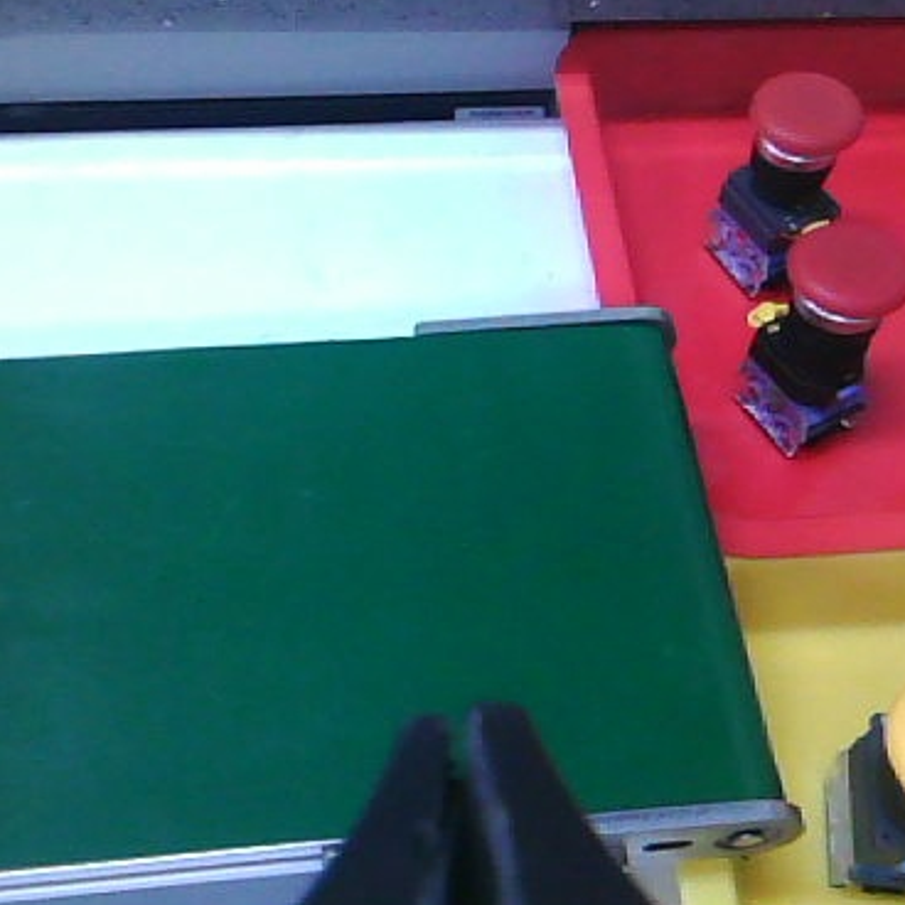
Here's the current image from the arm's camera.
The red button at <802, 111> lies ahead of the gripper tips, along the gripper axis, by 12.9 in.
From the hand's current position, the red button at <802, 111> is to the right.
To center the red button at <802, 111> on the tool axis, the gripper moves 4.4 in to the right and 1.6 in up.
